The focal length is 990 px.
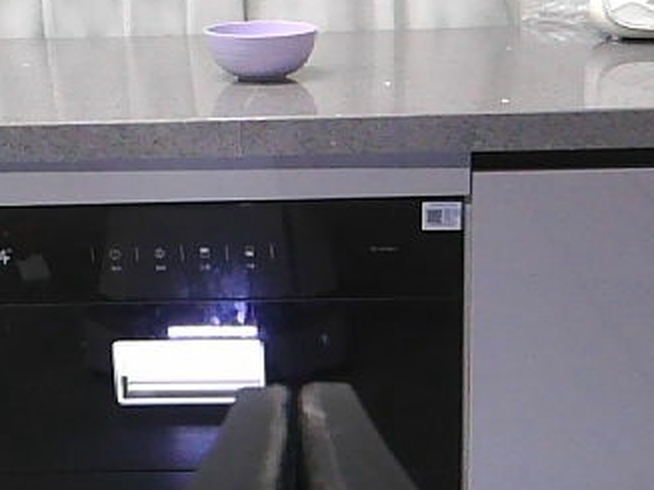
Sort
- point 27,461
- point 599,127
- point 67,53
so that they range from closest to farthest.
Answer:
point 599,127 → point 27,461 → point 67,53

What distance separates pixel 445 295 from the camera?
1.040 meters

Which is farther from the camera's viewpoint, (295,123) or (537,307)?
(537,307)

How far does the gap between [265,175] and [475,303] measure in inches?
10.08

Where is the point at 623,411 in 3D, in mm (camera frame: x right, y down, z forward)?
(313, 176, 1074)

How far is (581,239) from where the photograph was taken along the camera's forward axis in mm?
1008

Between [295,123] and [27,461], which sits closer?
[295,123]

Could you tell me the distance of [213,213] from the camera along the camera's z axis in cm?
101.2

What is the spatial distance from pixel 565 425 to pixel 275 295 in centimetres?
34.2

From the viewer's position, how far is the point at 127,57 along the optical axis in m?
1.363

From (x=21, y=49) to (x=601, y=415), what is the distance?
3.148 feet

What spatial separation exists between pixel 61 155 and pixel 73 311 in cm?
17.7

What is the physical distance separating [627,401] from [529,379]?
10.5 centimetres

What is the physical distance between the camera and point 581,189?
3.243 ft

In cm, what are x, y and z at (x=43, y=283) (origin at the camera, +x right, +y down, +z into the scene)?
(-30.0, 4.1, 104.3)

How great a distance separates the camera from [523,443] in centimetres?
109.3

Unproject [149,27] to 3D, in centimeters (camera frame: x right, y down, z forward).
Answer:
(-28.5, -34.8, 157.0)

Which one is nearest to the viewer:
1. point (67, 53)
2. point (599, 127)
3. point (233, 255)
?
point (599, 127)

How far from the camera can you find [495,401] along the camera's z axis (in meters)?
1.077

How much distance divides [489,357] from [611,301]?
13.7 cm

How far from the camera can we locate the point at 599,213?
997 mm

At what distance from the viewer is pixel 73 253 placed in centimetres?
103.1
